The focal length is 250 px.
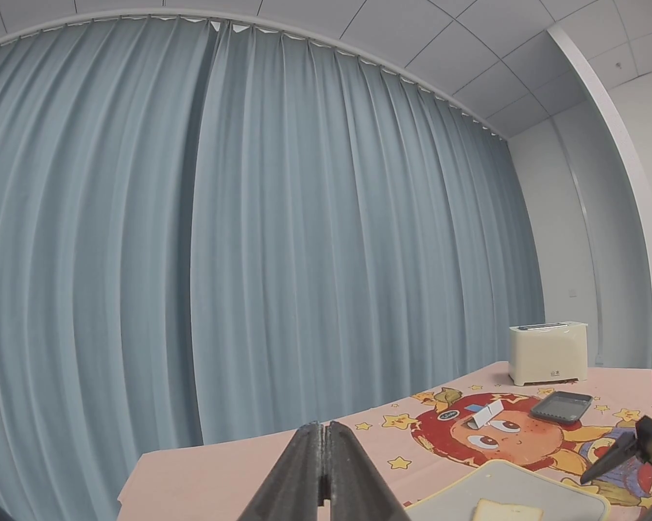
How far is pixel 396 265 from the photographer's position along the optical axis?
1.37 metres

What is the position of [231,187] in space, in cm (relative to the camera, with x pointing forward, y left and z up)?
(106.0, 41.1, 32.7)

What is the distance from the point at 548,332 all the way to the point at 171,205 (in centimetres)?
135.3

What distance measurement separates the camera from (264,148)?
1.20 metres

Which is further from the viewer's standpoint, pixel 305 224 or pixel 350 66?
pixel 350 66

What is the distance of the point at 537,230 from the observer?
2419 millimetres

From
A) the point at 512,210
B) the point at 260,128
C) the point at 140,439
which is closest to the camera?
the point at 140,439

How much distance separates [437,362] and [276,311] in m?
1.04

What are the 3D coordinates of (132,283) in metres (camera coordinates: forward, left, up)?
(0.791, 0.720, -0.064)

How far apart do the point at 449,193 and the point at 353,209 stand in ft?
3.03

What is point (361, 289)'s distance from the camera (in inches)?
49.29

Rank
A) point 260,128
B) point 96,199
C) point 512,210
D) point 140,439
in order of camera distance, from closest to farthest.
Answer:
point 140,439 < point 96,199 < point 260,128 < point 512,210

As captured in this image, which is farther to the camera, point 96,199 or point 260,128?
point 260,128

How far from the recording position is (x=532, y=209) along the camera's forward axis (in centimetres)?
247.5

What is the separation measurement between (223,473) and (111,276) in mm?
840

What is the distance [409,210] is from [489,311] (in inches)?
40.70

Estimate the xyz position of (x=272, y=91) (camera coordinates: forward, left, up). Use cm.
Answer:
(130.8, 29.3, 97.6)

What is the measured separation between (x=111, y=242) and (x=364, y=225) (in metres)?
1.16

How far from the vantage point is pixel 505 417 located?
40.3 cm

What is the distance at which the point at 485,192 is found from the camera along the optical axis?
2.08 metres

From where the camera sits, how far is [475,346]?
1.57 m

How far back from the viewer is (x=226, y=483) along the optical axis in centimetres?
27.2

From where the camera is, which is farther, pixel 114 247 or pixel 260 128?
pixel 260 128
